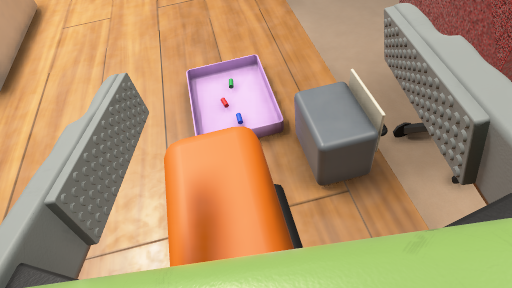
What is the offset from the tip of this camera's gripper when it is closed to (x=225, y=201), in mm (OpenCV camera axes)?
(-14, 61, 26)

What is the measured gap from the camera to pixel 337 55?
6.547ft

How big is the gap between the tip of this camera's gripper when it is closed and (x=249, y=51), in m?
0.695

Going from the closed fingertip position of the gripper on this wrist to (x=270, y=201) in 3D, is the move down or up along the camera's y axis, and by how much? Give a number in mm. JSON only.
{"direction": "down", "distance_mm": 61}

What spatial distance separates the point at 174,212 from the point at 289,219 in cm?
8.0

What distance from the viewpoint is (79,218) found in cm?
10.0

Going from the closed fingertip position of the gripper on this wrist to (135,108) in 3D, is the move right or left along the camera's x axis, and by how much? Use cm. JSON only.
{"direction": "left", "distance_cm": 5.0}

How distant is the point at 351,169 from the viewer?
51.9cm

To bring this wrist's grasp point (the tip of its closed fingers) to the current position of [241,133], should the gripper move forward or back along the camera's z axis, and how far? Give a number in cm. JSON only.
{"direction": "forward", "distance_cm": 5.7}

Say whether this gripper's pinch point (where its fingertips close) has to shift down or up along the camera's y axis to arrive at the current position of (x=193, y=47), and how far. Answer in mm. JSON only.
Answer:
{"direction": "up", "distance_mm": 208}

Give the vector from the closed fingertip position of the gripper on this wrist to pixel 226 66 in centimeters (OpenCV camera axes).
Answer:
(-6.4, -13.8, 61.2)

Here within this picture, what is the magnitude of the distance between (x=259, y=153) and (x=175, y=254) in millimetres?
70

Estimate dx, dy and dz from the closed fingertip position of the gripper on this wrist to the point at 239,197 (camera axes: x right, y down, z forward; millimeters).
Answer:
(-7, 59, 27)

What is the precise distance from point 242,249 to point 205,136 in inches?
2.95

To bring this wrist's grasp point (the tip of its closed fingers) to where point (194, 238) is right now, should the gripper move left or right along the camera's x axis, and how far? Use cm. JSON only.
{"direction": "left", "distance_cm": 2.8}

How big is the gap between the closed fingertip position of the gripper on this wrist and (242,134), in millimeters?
63

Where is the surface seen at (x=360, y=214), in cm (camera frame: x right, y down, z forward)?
(15.4, 10.4, 50.4)

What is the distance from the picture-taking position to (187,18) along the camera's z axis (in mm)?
951

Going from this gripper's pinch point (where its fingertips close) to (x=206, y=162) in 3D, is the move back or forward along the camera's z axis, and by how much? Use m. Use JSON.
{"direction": "forward", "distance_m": 0.044}

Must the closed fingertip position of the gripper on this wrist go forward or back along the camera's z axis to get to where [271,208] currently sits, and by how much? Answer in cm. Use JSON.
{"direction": "forward", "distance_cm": 2.4}
